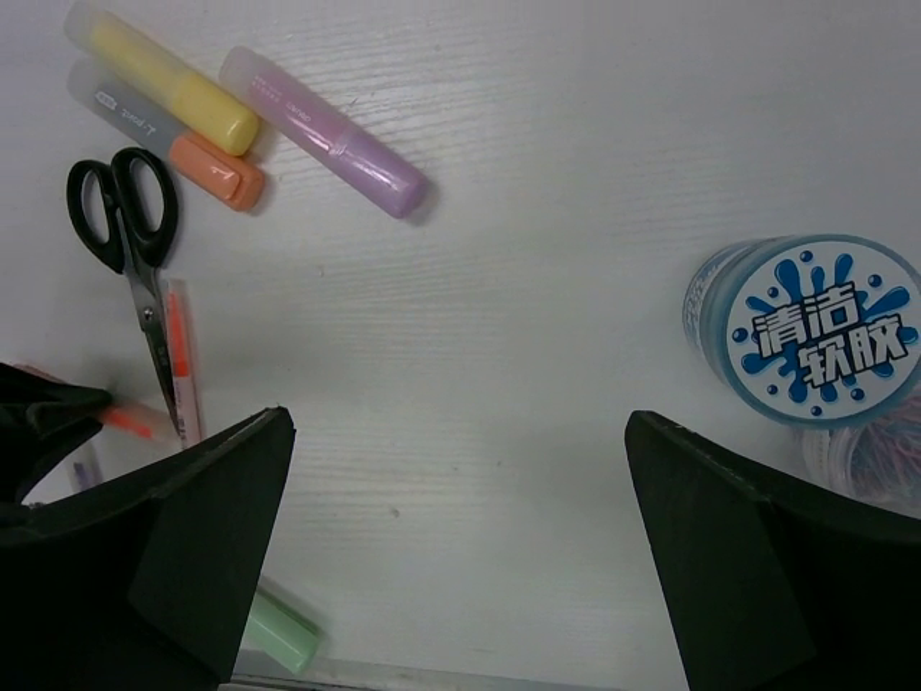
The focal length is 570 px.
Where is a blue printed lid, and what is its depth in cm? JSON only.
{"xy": [823, 317], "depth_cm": 17.9}
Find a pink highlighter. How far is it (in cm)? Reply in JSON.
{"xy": [302, 115], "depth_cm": 26.3}
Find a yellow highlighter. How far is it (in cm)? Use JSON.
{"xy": [130, 53], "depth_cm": 27.8}
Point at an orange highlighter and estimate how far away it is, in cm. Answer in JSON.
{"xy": [228, 179], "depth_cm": 27.5}
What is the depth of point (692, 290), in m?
0.239
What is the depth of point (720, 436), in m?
0.258
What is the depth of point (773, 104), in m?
0.233
